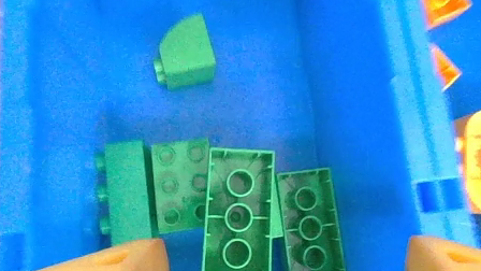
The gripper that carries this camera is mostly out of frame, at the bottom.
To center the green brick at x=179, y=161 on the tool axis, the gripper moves 5.7 cm to the left and 5.7 cm down.
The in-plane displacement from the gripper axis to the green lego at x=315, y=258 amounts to 1.8 cm to the right and 10.7 cm down.
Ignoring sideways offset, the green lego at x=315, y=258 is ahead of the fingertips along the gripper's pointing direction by 10.5 cm.
